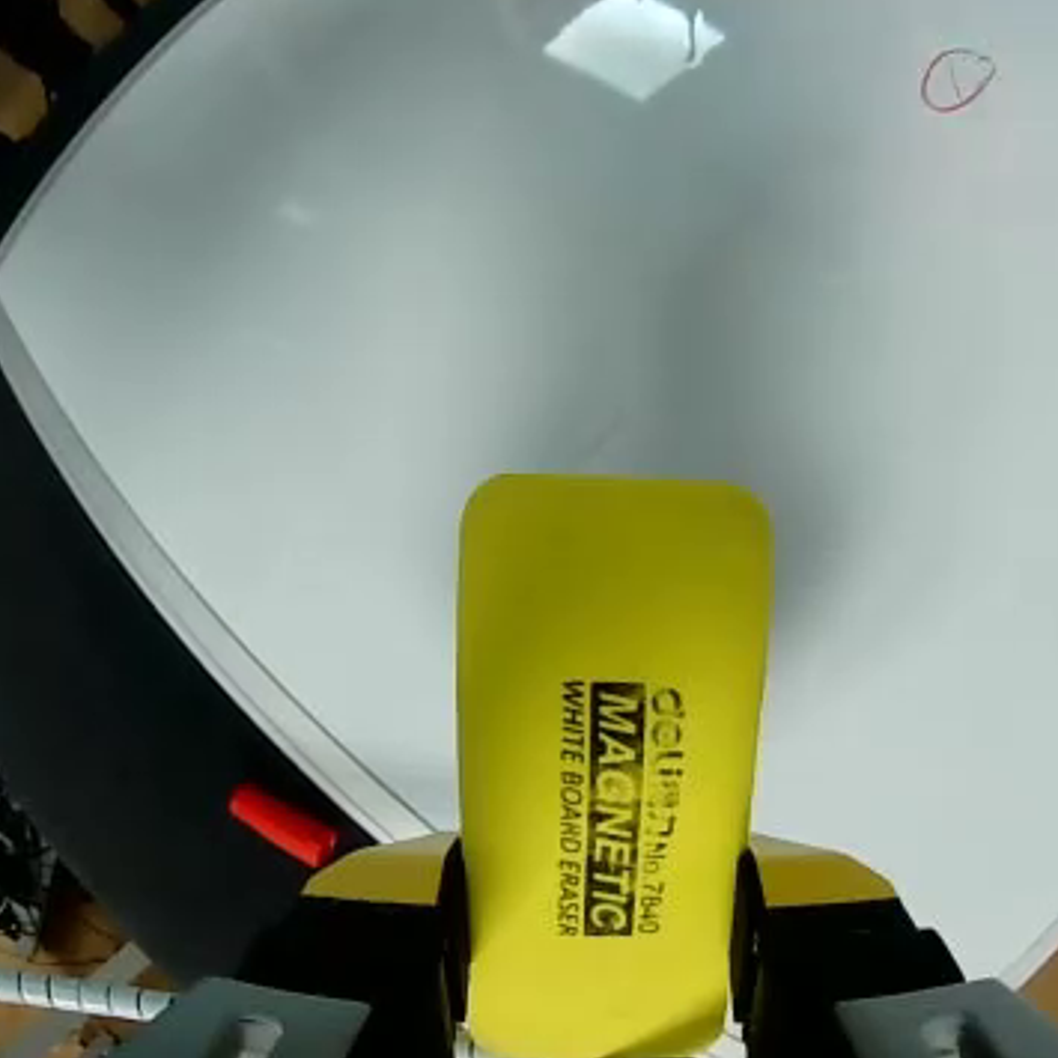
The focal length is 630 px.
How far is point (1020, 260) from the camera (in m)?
0.165
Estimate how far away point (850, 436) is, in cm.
17.1
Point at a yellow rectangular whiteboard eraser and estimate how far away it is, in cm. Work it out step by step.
Position in the image: (615, 594)
Edges: (460, 768), (752, 768)
Size in the image = 752 - 460 = 292 px
Real size: about 4.3 cm
Distance = focal length * real size / size in the image = 630 * 4.3 / 292 = 9.3 cm
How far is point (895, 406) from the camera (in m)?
0.170
